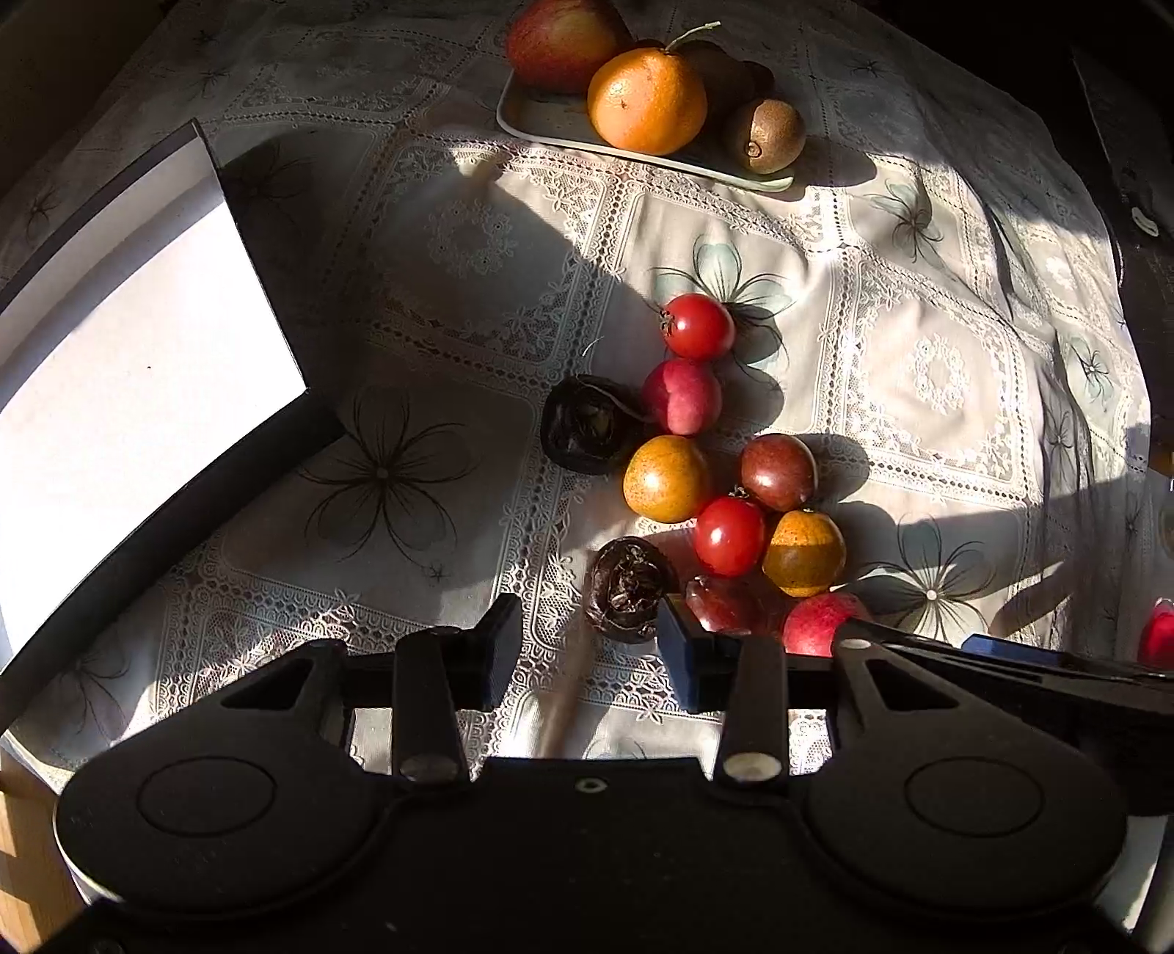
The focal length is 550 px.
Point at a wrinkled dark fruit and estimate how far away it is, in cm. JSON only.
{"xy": [630, 588], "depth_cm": 20.6}
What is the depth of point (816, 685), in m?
0.090
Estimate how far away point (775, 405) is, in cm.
25.1
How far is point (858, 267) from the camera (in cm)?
25.5
